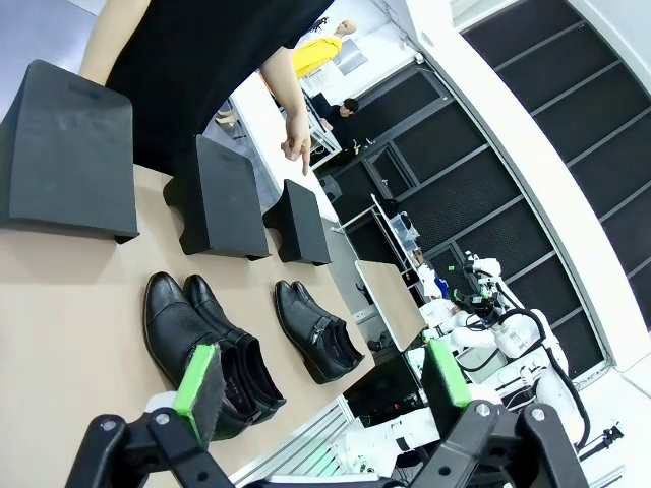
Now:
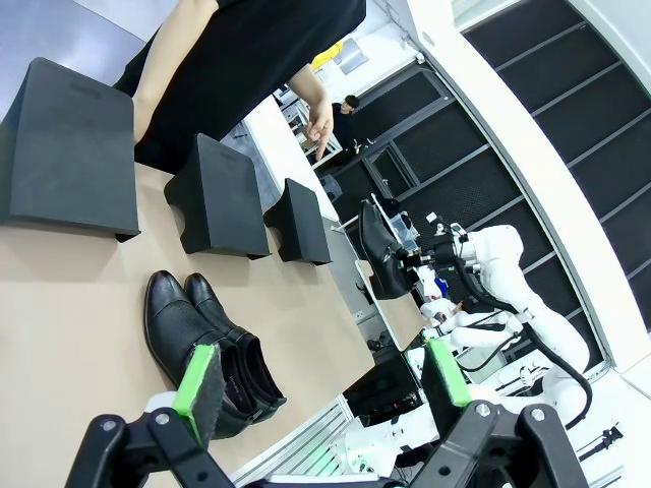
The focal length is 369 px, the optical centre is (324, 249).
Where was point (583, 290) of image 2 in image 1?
[583, 289]
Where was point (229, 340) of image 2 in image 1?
[228, 341]
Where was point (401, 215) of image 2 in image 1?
[400, 215]
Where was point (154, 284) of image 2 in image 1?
[153, 285]
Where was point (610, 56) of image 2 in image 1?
[609, 55]
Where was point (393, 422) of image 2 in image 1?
[393, 422]
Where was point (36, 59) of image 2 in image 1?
[34, 61]
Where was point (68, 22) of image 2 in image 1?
[67, 24]
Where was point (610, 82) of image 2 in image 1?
[609, 81]
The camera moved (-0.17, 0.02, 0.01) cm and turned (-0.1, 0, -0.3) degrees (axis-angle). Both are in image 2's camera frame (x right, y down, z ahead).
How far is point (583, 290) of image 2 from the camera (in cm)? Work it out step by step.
Same point in image 1: (583, 289)
Lens distortion: too large to triangulate
Depth ≈ 335.1 cm
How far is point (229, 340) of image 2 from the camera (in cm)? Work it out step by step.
Same point in image 1: (228, 341)
Lens distortion: small
Without the rotation = (228, 341) rotated by (0.1, 0, 0.3) degrees = (228, 340)
Parallax in x = 228 − 229 = -1 px, too small to triangulate
Depth ≈ 50.7 cm
